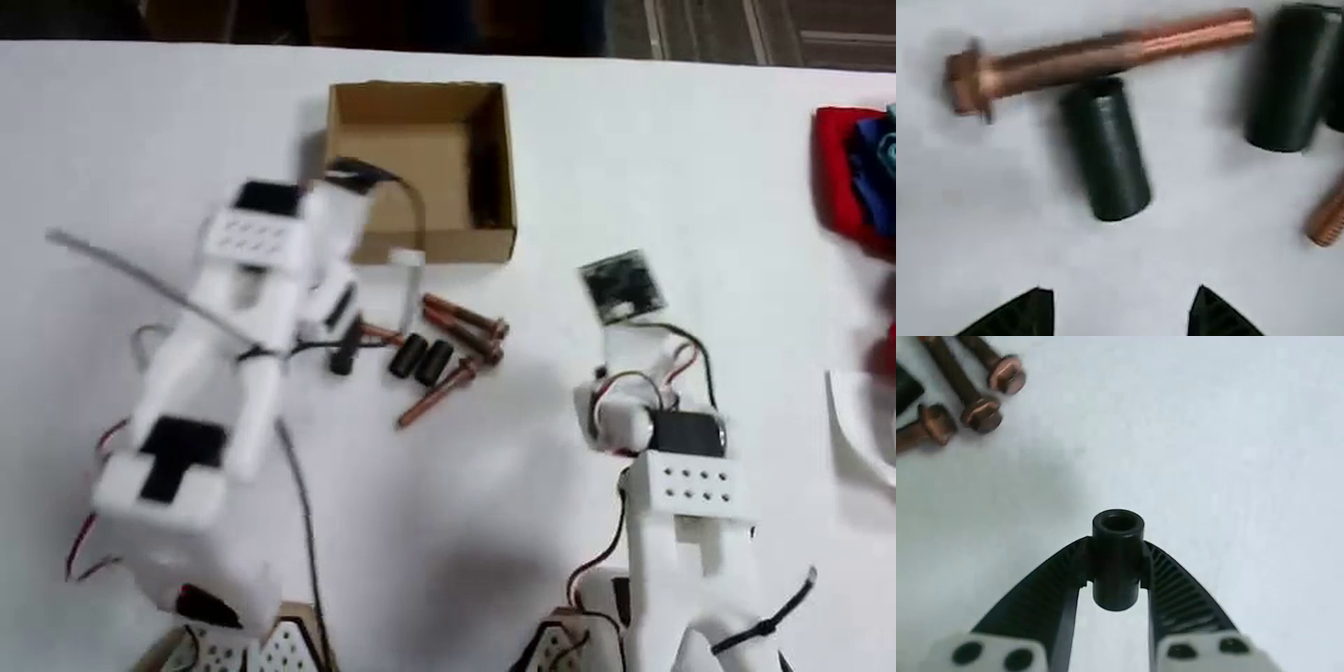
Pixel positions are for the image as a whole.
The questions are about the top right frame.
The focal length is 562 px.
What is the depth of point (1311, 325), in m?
0.191
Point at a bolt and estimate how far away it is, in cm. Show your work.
Location: (1095, 54)
Endpoints: (947, 91), (1192, 16)
Size in pixels = sqrt((1192 - 947)**2 + (91 - 16)**2) = 256 px
Physical size ~ 6.4 cm
Distance from the camera = focal length * physical size / size in pixels = 562 * 6.4 / 256 = 14.1 cm
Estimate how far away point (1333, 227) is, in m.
0.164
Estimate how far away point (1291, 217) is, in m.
0.171
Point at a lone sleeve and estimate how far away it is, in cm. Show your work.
Location: (1107, 150)
Endpoints: (1087, 82), (1123, 218)
Size in pixels = sqrt((1123 - 1087)**2 + (218 - 82)**2) = 141 px
Physical size ~ 3.7 cm
Distance from the camera = focal length * physical size / size in pixels = 562 * 3.7 / 141 = 14.7 cm
